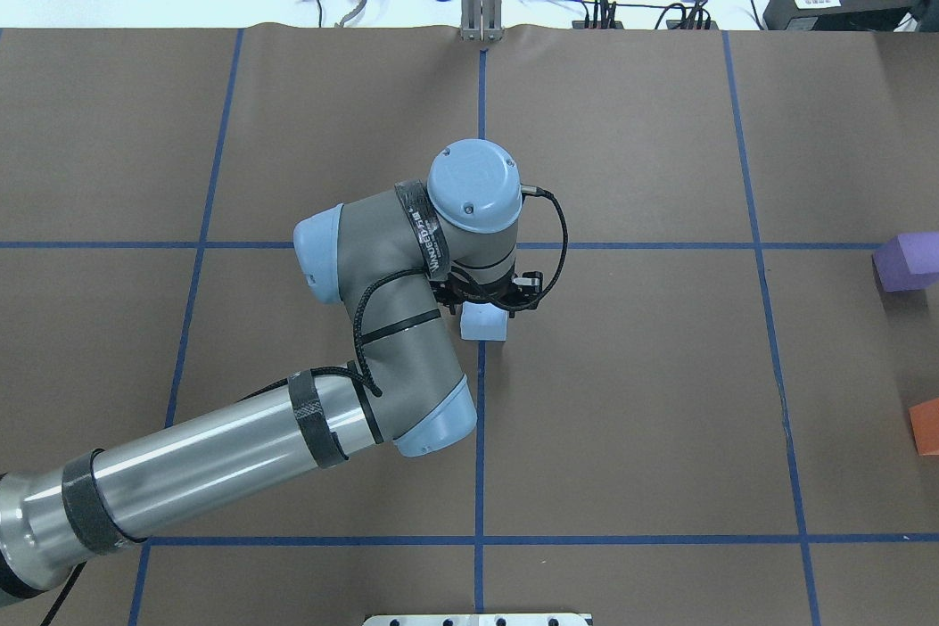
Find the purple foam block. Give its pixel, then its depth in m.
(916, 260), 0.832 m
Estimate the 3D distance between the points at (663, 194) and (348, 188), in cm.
47.1
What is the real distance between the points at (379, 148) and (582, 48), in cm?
37.8
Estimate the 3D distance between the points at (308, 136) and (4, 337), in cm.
49.6
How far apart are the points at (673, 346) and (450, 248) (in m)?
0.438
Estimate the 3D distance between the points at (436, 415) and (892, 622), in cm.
62.5
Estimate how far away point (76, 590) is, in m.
0.731
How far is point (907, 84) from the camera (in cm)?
101.4
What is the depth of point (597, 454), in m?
0.796
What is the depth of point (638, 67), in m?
1.019
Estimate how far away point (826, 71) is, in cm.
102.1
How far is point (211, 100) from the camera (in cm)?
98.3
